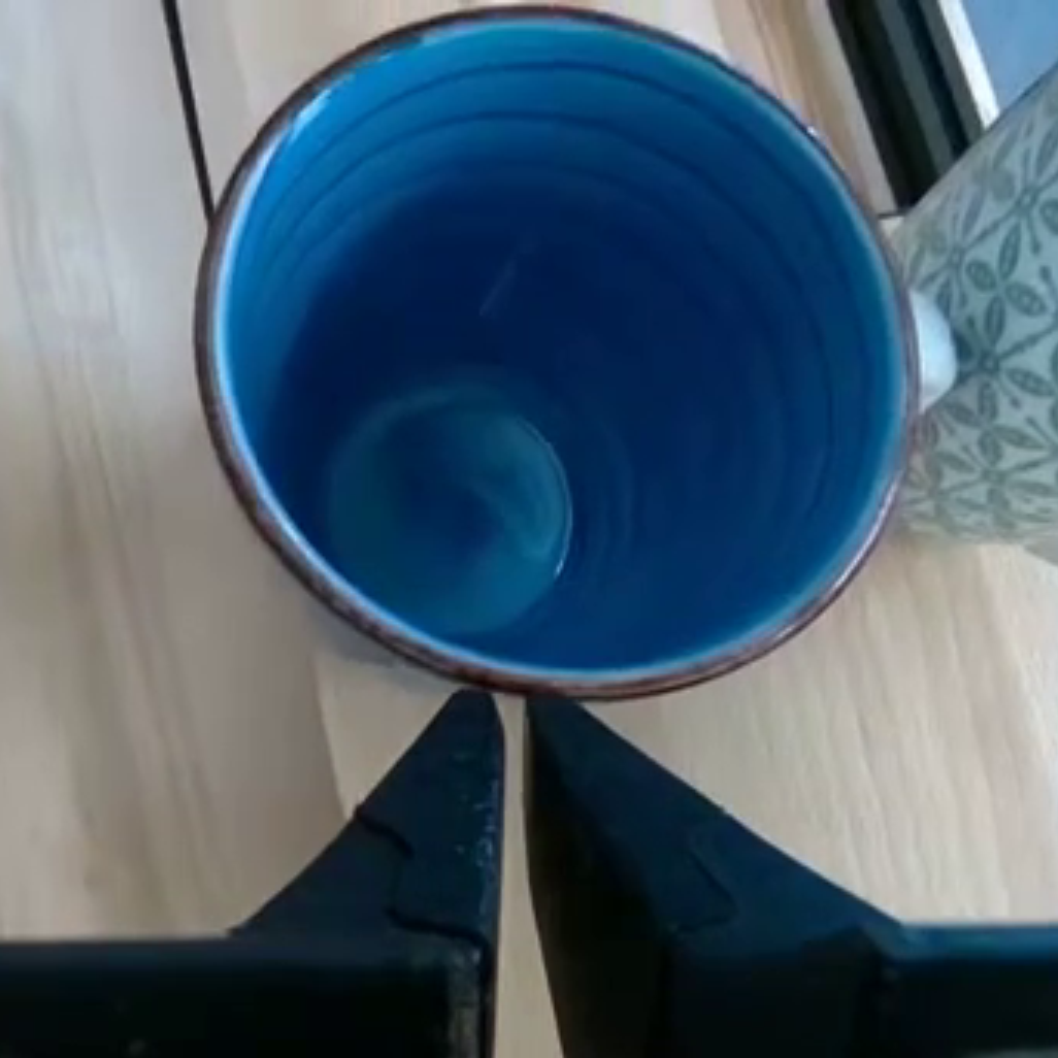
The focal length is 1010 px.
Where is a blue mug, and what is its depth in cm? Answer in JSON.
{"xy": [552, 329], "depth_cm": 17.9}
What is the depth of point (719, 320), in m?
0.15
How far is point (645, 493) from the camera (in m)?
0.18
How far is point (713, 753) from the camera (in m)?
0.21
